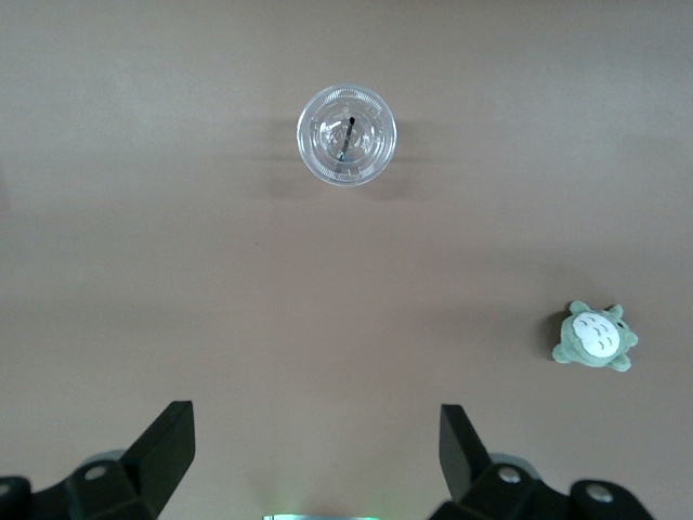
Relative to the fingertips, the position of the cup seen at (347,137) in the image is higher.
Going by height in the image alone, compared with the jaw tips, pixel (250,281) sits higher.
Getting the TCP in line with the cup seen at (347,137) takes 11 mm right and 154 mm up.
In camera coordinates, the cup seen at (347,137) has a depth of 421 mm.
